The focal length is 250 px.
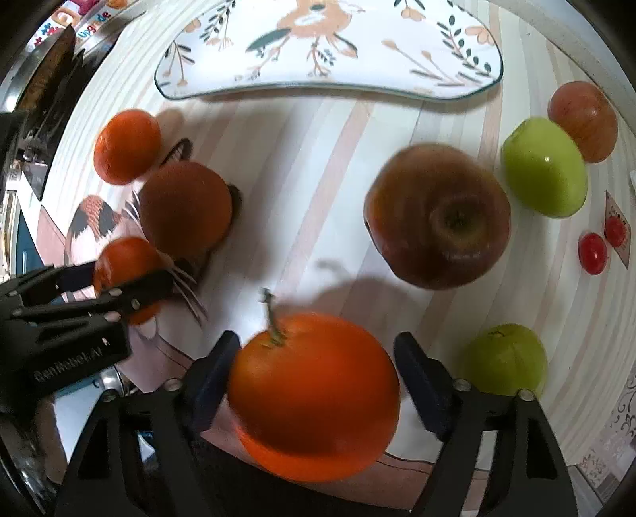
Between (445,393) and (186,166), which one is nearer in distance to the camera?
(445,393)

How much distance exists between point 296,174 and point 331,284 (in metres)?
0.059

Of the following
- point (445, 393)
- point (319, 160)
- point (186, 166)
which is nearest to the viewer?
point (445, 393)

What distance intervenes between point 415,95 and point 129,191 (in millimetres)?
206

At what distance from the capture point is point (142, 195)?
86mm

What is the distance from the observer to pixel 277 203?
123 mm

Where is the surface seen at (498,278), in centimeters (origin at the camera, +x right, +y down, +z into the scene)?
(9.6, 0.4, 10.3)

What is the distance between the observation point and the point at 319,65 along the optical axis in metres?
0.107

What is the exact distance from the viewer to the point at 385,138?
111 mm

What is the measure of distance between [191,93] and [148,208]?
0.336ft

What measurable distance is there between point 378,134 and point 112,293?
0.166m

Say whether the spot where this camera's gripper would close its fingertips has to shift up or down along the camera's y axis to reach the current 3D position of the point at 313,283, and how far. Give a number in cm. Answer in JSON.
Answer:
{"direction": "up", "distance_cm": 3.0}

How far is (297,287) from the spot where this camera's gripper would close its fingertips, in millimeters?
31

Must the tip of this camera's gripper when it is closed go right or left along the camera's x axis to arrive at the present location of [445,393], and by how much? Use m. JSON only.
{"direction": "right", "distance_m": 0.041}

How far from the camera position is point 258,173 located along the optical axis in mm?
124

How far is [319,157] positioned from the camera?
118 millimetres

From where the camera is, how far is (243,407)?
0.067m

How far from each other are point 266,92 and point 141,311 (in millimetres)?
152

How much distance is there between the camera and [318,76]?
0.348 feet

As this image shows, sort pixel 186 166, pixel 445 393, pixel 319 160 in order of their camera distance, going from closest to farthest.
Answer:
pixel 445 393 → pixel 186 166 → pixel 319 160

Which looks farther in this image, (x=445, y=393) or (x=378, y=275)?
(x=378, y=275)

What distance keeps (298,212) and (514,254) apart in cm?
12.0

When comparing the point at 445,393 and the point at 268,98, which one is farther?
the point at 268,98

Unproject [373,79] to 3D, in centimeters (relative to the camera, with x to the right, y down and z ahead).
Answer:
(3.1, -10.4, 10.1)

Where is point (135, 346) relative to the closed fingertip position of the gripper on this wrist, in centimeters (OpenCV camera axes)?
(-14.4, 2.4, 1.9)

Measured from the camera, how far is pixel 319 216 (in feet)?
0.390

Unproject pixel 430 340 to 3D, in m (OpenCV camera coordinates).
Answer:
(0.058, 0.036, 0.112)
